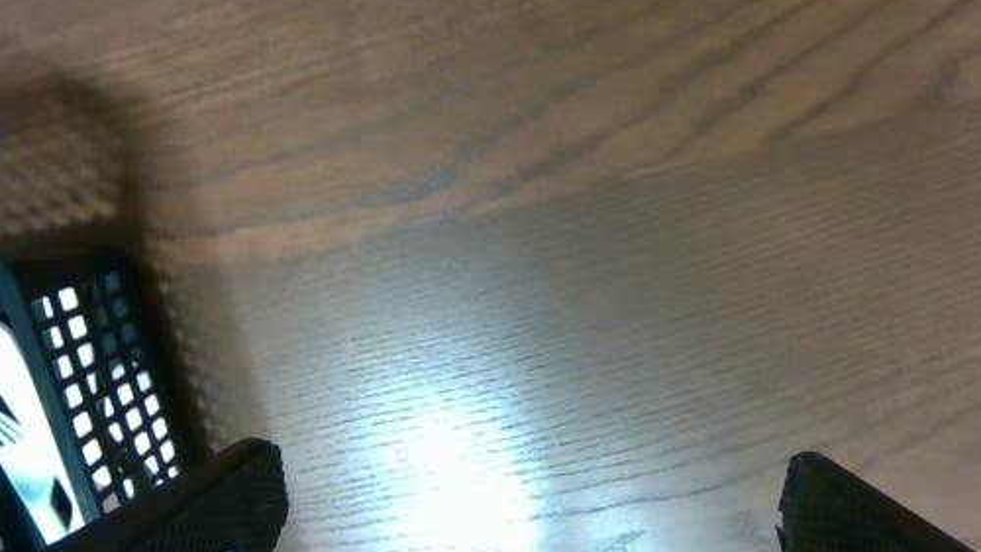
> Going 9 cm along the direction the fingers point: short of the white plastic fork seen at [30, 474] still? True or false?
true
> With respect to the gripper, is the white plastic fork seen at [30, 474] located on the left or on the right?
left
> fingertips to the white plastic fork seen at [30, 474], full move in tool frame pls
left 25.8 cm, down 16.3 cm, forward 17.7 cm
